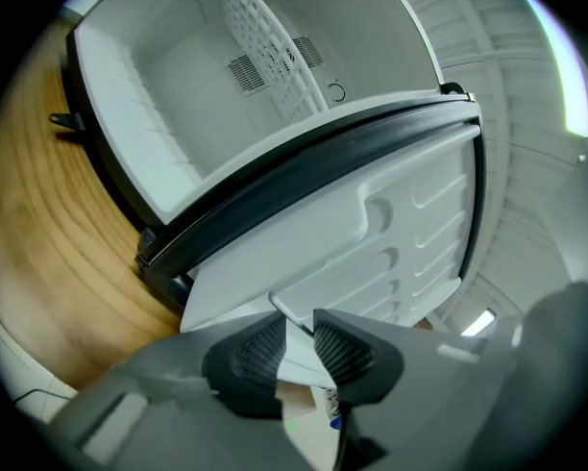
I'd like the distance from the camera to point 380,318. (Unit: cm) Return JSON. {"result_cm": 19.6}
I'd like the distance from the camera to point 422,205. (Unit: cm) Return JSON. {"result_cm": 12.5}
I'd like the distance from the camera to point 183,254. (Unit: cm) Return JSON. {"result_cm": 10.3}
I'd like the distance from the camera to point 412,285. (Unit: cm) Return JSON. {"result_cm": 17.6}
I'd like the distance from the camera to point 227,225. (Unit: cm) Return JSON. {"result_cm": 10.1}
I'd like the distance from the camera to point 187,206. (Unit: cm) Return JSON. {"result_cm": 12.6}
